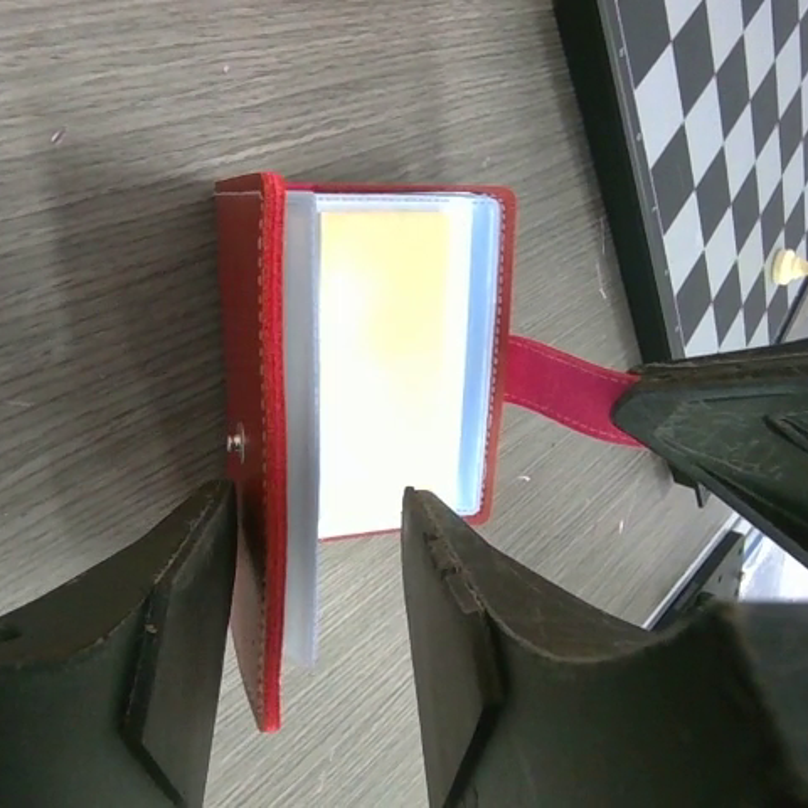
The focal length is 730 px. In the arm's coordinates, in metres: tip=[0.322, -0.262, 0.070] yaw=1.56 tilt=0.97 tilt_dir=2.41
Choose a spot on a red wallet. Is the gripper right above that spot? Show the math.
Red wallet: pixel (539, 377)
Going straight down, the gripper lands at: (169, 445)
Gap right in the image ≈ 0.084 m
Gap up in the image ≈ 0.015 m
Image right, in the arm's axes = (cos(yaw), sin(yaw)) = (cos(1.56), sin(1.56)) = (0.011, 1.000)
Image up, in the arm's axes = (-sin(yaw), cos(yaw)) = (-1.000, 0.011)
Move = gap right * image right + gap up * image up = 0.084 * (0.011, 1.000) + 0.015 * (-1.000, 0.011) = (-0.014, 0.084) m
New position = tip + move = (0.322, -0.262) + (-0.014, 0.084) = (0.308, -0.178) m
Length of the move = sqrt((-0.014)^2 + 0.084^2) = 0.085 m
Lined up (within 0.02 m)? 0.085 >= 0.02, so no
